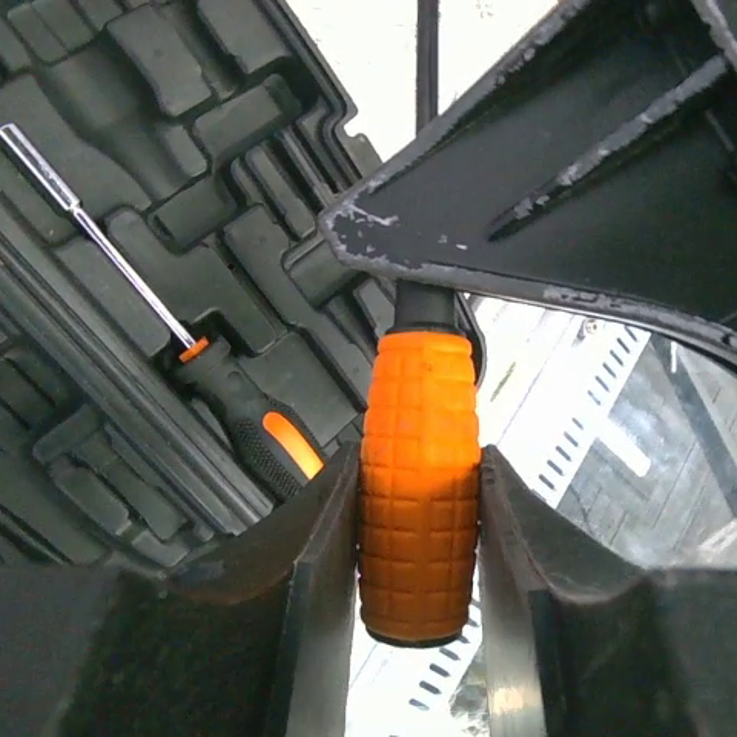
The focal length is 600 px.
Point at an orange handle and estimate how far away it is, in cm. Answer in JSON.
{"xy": [421, 452], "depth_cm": 11.7}
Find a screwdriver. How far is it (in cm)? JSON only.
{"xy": [274, 444], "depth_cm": 25.7}
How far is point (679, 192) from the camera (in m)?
0.103
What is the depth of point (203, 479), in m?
0.249
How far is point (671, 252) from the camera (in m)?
0.104
